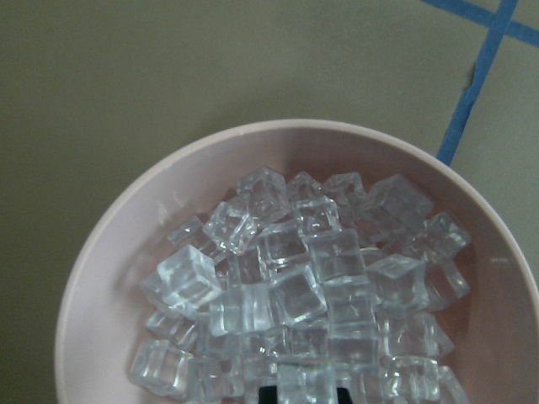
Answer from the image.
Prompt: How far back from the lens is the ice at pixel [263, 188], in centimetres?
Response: Roughly 20.7 centimetres.

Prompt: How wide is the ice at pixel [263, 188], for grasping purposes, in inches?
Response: Roughly 1.0 inches.

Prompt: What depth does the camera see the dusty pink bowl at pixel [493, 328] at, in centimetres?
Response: Roughly 18.0 centimetres.

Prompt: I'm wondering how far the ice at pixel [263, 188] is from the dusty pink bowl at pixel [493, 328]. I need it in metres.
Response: Roughly 0.129 metres.

